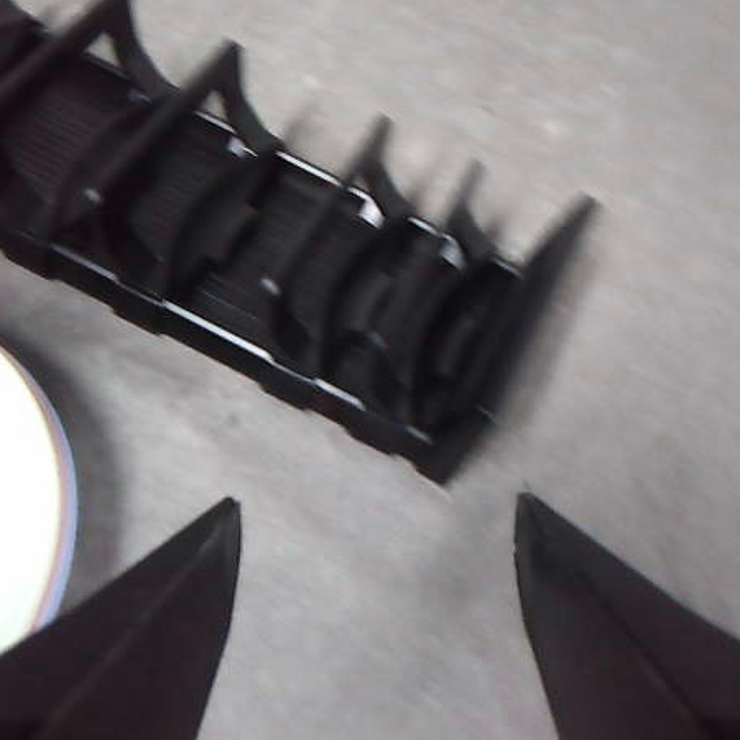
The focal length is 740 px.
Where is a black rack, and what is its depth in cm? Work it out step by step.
Position in the image: (372, 316)
Edge pixels: (108, 304), (233, 44)
Size in the image = √((233 − 108)² + (304 − 44)²) = 288 px
Physical size ≈ 12.8 cm
Distance = focal length × physical size ÷ size in the image = 740 × 12.8 ÷ 288 = 32.9 cm
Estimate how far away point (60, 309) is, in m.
0.341
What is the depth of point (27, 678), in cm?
7.3
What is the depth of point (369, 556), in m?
0.311
